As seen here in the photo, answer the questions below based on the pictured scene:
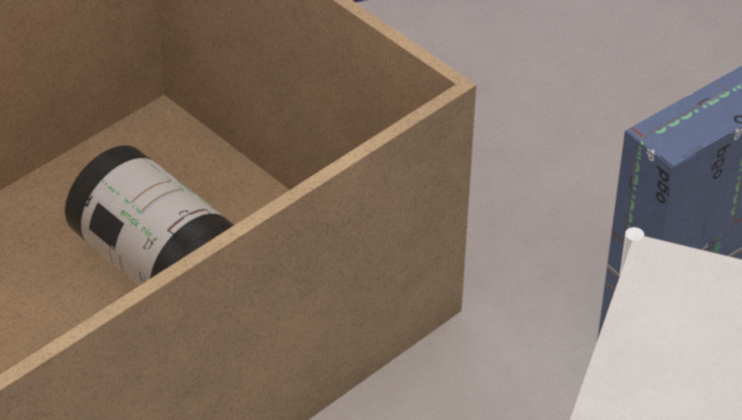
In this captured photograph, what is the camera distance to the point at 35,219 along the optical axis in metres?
1.277

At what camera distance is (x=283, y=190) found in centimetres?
129.8

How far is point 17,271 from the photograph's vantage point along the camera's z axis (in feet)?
4.090

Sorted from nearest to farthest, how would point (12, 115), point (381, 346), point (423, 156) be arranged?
point (423, 156) → point (381, 346) → point (12, 115)

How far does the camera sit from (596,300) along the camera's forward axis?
124.2 cm

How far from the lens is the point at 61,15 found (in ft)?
4.102

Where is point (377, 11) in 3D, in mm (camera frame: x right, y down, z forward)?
(4, -129, 1422)

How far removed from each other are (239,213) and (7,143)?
0.141 m

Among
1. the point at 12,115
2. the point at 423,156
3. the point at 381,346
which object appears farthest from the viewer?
the point at 12,115

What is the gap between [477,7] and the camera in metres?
1.427

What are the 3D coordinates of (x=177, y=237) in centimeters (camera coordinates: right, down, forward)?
(-10.5, 1.5, 118.7)

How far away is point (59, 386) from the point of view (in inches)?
39.16

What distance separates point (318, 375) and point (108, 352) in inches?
6.97

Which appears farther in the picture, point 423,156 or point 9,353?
point 9,353

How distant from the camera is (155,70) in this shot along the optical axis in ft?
4.389

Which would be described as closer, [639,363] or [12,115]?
[639,363]

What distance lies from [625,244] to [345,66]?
261 millimetres

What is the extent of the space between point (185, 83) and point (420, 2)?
0.186m

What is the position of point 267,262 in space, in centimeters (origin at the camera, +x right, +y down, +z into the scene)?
(-5.1, 2.5, 106.4)

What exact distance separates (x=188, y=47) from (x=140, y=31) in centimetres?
3.1

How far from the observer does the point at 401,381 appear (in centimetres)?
119.6

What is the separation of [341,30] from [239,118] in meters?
0.151
